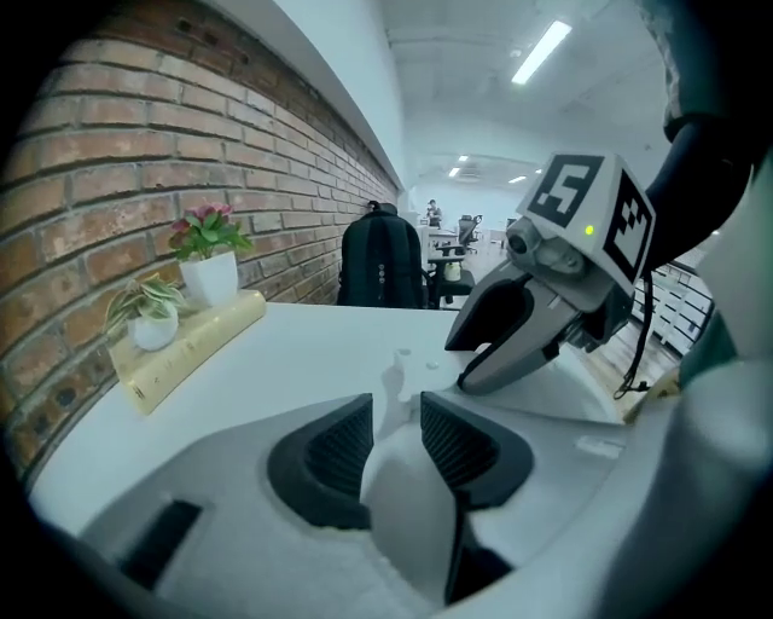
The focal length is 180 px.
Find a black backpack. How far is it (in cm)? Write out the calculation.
Pixel: (379, 246)
Opposite edges: (341, 254), (420, 257)
Apparent size = √((420 - 341)² + (257 - 254)²) = 79 px
Physical size ≈ 30.1 cm
Depth = focal length × physical size / apparent size = 180 × 30.1 / 79 = 68.6 cm
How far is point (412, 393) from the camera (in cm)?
14.7
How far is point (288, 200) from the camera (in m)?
0.480
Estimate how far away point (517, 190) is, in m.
3.295
